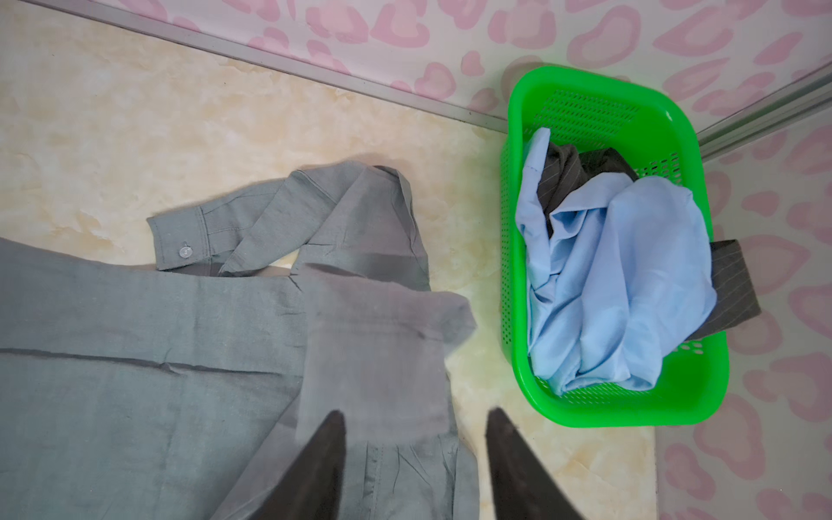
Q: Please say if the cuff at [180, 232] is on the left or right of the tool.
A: left
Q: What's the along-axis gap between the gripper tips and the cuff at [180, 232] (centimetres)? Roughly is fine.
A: 24
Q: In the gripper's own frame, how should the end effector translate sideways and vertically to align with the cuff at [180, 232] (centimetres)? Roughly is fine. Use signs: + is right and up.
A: -25, -3
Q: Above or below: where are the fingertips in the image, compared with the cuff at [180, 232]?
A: below
